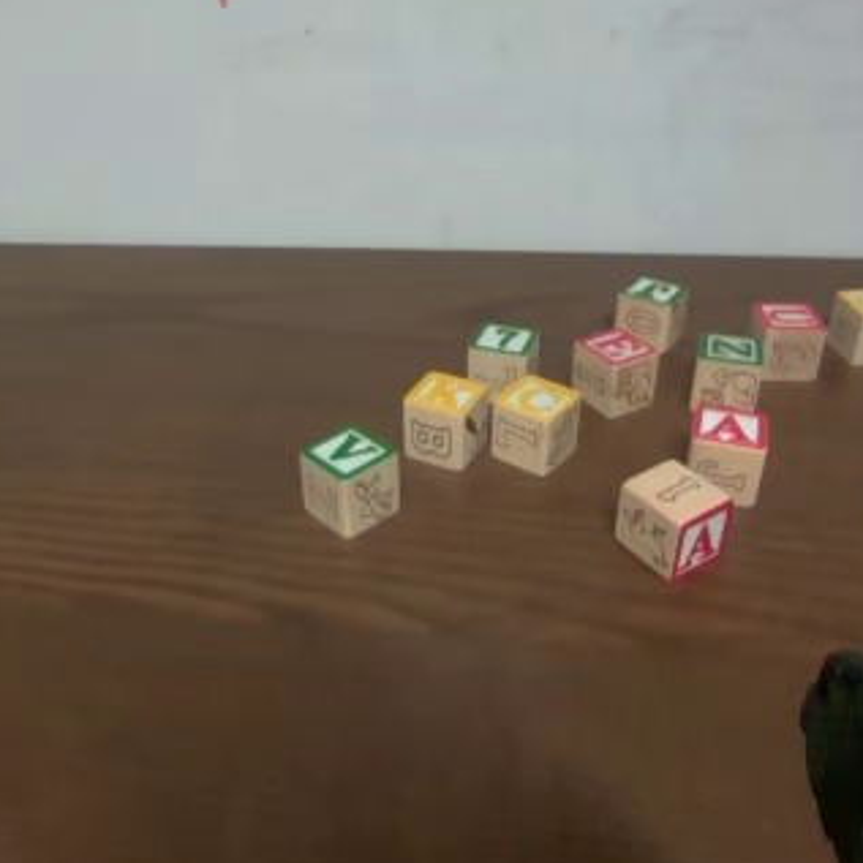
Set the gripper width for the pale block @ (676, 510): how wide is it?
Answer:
46 mm
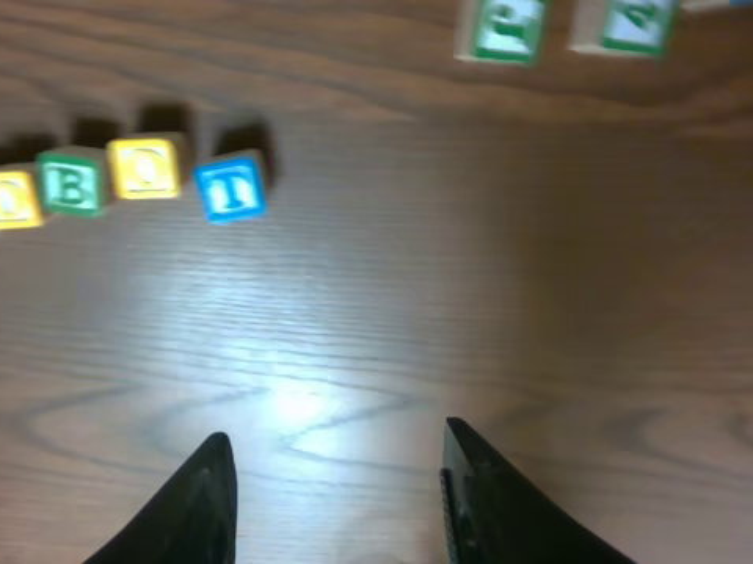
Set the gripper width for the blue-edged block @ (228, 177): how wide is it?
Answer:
33 mm
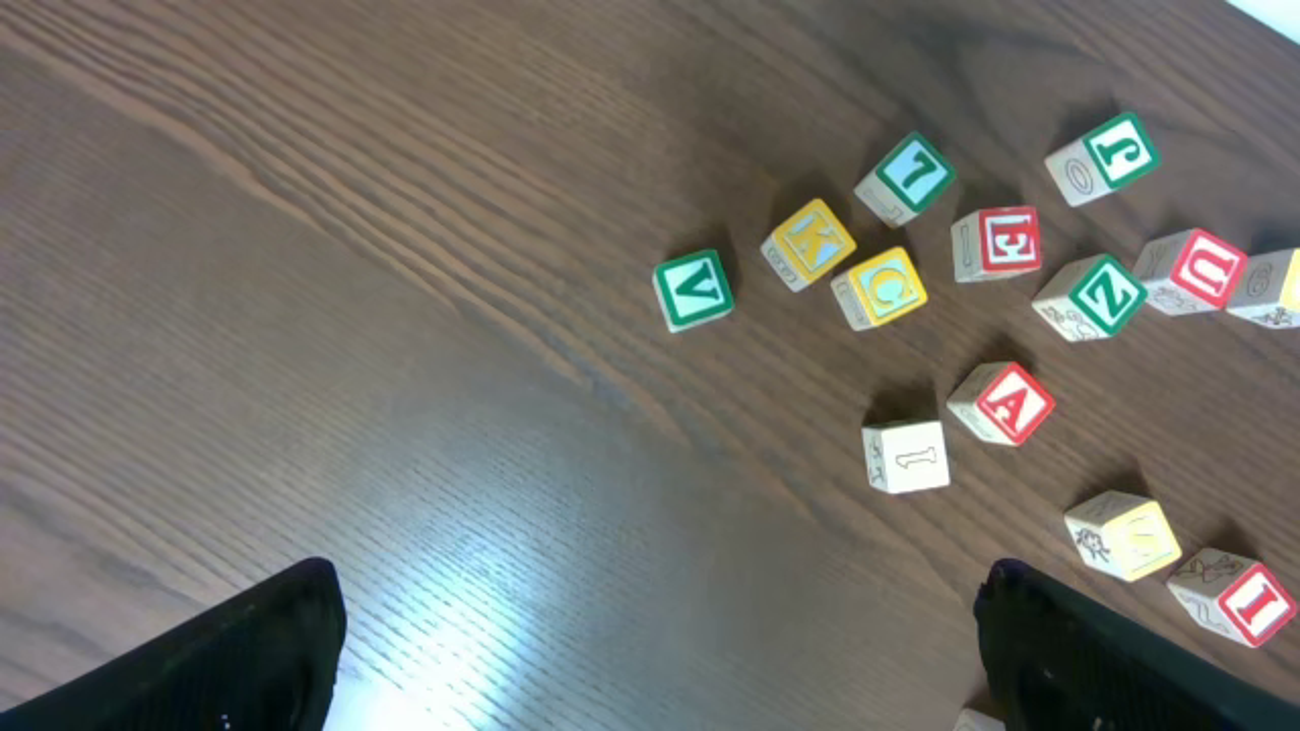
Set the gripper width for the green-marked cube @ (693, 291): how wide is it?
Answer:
33 mm
